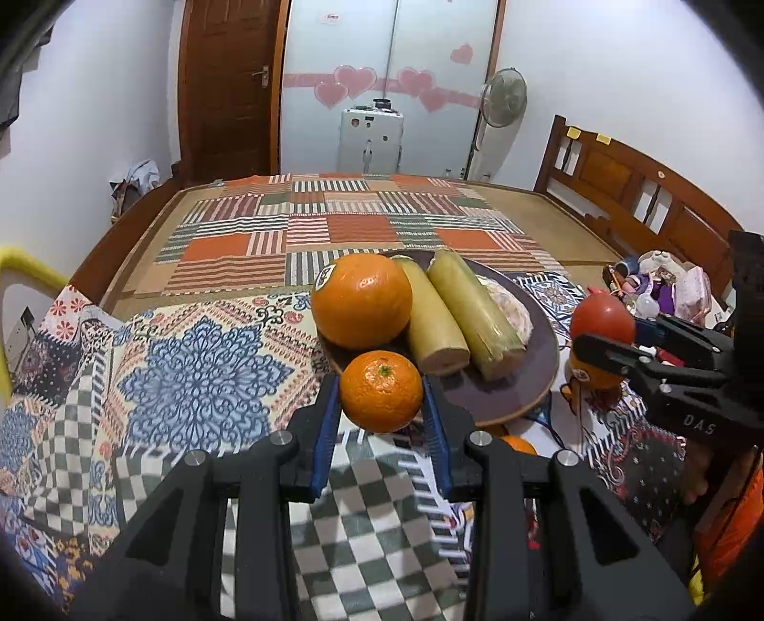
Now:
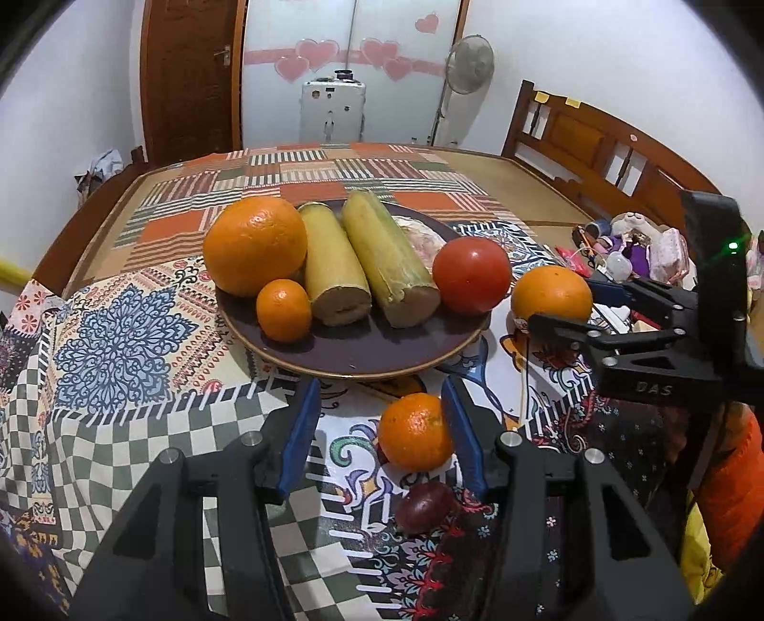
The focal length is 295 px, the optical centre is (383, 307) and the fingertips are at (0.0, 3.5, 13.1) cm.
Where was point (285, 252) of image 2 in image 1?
[399, 313]
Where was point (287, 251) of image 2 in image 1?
[400, 311]
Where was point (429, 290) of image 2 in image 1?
[521, 351]
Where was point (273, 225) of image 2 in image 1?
[390, 288]
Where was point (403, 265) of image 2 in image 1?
[496, 327]
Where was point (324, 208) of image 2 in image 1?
[413, 263]
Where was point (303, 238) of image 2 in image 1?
[410, 299]
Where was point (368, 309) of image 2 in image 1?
[465, 365]
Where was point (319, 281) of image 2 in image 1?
[426, 340]
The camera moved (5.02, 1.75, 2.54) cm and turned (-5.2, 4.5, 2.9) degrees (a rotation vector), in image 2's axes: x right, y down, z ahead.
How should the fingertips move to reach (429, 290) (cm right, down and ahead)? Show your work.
Same point in image 1: (521, 351)
Lens distortion: too large to triangulate
Depth ≈ 16.1 cm
Right of the camera = (x - centre x) × depth / focal length = (429 - 383) × 16.1 / 295 = 2.5 cm
Down from the camera = (y - centre y) × depth / focal length = (290 - 307) × 16.1 / 295 = -0.9 cm
From the fingertips = (right, down, depth) - fingertips = (2.5, -0.9, 16.1) - (0.0, 3.5, 13.1) = (2.5, -4.4, 3.0) cm
Between the fingers? no
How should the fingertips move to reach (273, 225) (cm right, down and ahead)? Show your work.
Same point in image 1: (390, 288)
Lens distortion: too large to triangulate
Depth ≈ 14.9 cm
Right of the camera ≈ -6.0 cm
Down from the camera ≈ -4.5 cm
From the fingertips = (right, down, depth) - fingertips = (-6.0, -4.5, 14.9) - (0.0, 3.5, 13.1) = (-6.0, -8.0, 1.8) cm
Between the fingers? no
